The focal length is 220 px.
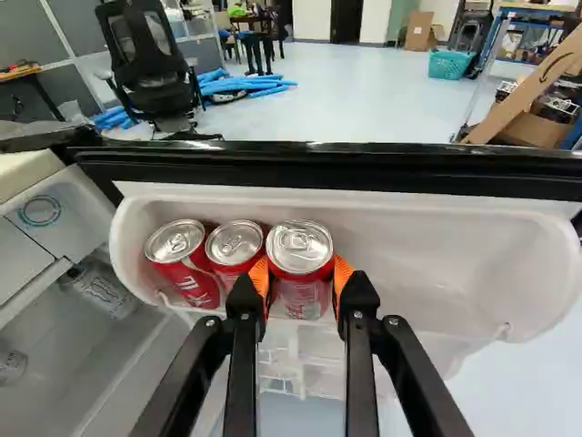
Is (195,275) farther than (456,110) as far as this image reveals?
No

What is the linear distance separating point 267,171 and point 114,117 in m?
3.158

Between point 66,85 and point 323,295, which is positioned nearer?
point 323,295

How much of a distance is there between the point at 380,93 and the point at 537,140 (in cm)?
197.7

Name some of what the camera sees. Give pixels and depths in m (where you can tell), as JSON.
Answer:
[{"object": "end can", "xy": [176, 244], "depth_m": 0.200}, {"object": "white shelf", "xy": [436, 237]}, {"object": "red drink can", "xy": [300, 248], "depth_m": 0.177}]

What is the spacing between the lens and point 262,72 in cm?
324.3

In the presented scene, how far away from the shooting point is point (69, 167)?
205 millimetres

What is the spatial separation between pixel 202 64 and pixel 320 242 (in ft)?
12.381

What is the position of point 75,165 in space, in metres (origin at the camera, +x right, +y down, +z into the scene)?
(-0.219, -0.061, 0.207)

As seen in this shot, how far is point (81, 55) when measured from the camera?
2.041 meters

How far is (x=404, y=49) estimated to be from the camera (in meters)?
5.312

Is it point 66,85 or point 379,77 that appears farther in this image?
point 379,77

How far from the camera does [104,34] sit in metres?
1.182

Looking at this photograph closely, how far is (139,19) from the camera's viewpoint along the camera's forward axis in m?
1.168

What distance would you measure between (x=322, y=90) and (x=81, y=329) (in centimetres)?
349.1

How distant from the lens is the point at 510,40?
3069 millimetres

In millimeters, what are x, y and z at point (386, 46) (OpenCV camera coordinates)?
(2223, -4691, 5545)

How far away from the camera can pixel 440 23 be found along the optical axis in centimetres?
504.5
